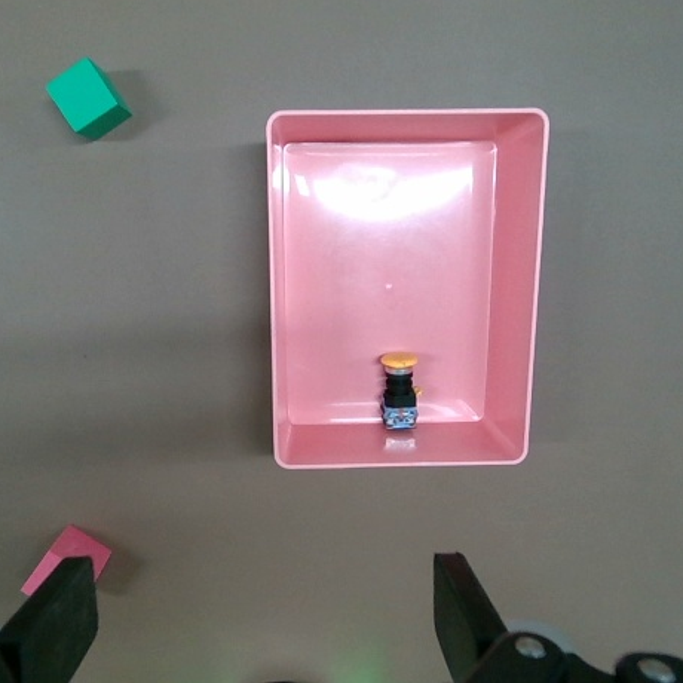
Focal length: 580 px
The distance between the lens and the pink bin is 0.595 m.
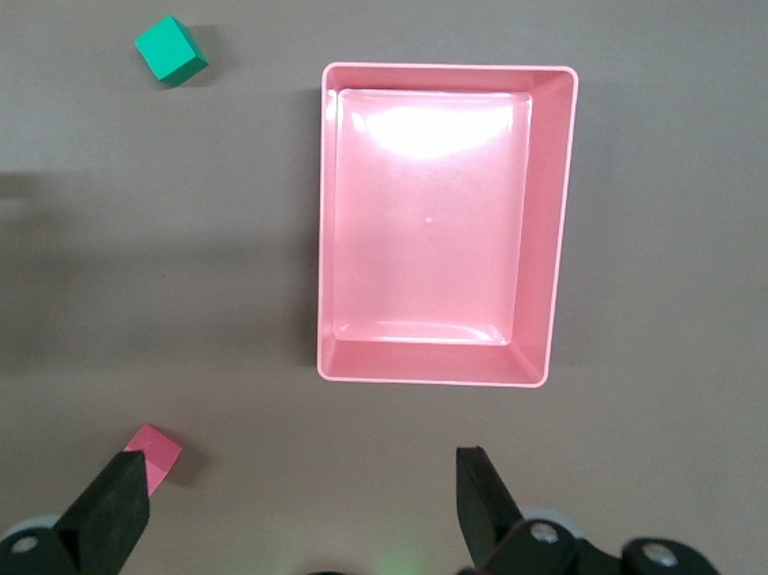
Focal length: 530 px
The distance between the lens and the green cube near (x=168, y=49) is 0.549 m.
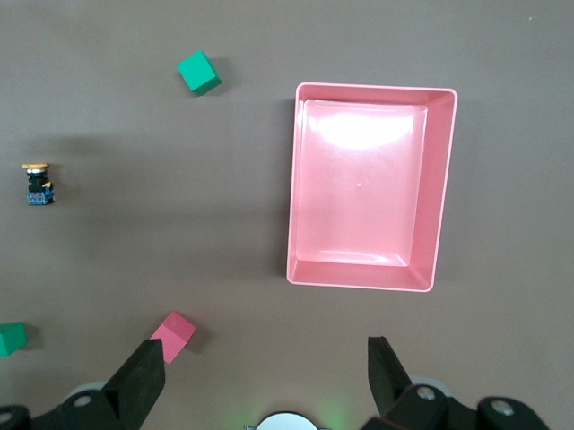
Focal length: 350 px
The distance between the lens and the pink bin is 0.629 m.
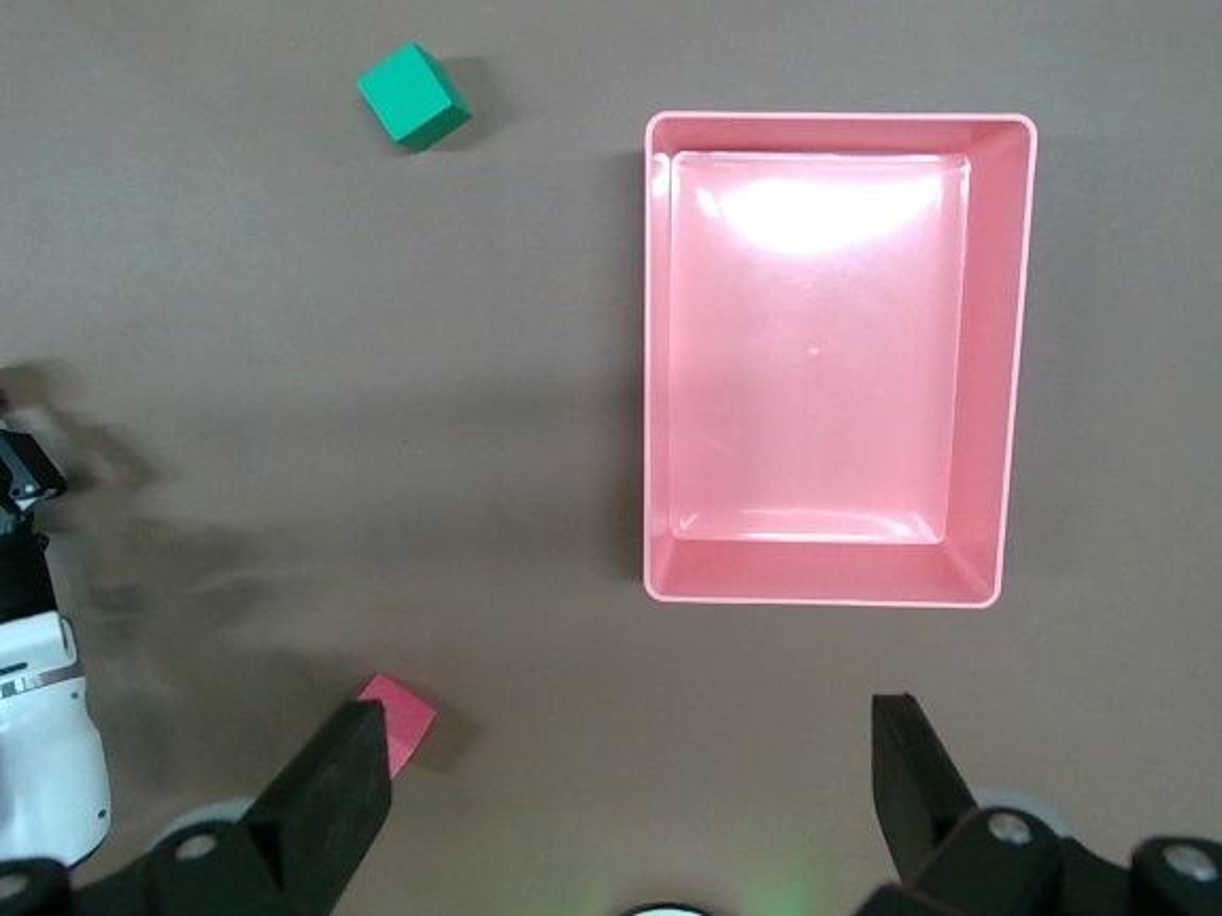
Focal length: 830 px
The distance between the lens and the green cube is 0.560 m.
